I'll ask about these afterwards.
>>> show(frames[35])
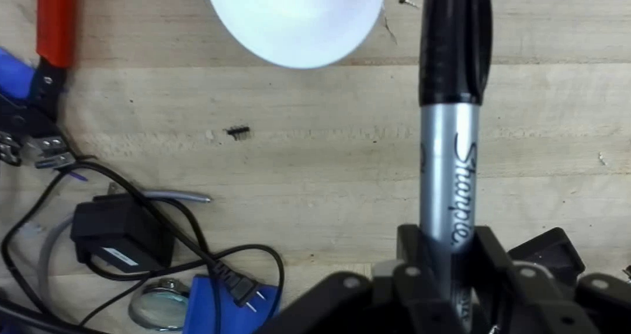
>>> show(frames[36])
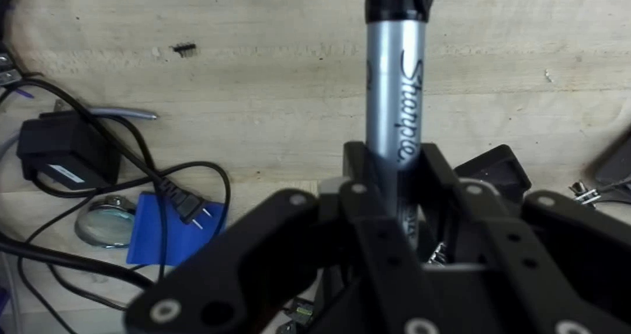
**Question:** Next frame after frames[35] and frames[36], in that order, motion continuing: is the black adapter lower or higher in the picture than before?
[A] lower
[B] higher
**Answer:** [B] higher

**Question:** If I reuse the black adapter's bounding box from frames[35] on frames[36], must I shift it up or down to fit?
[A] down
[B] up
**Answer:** [B] up

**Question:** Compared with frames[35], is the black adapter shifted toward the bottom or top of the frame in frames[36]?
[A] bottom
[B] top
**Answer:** [B] top

